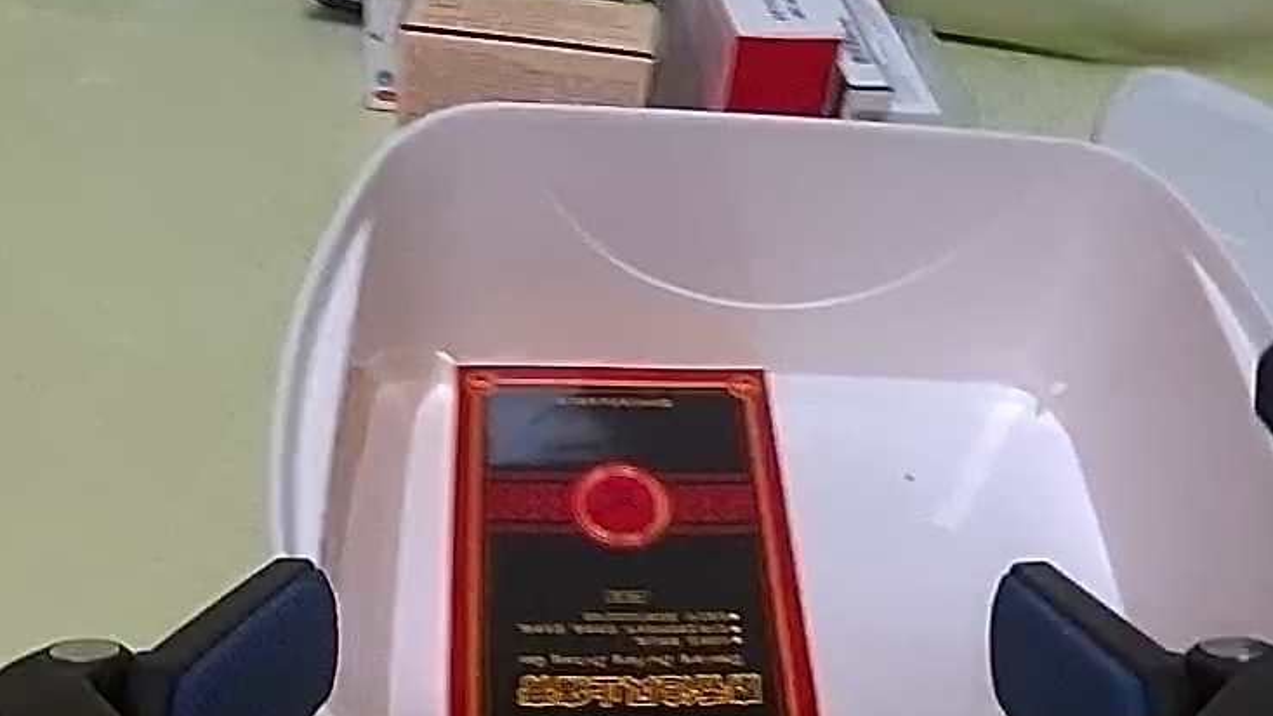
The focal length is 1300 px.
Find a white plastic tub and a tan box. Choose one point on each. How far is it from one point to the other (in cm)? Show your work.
White plastic tub: at (1008, 350), depth ≈ 48.6 cm
Tan box: at (468, 44), depth ≈ 51.1 cm
Offset in the image plane ≈ 24.3 cm
Depth offset = 51.1 - 48.6 = 2.5 cm
Straight-line distance = √(offset in the image plane² + depth offset²) = √(24.3² + 2.5²) = 24.4 cm
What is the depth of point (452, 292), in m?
0.437
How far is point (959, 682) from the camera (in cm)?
41.1
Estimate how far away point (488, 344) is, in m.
0.457
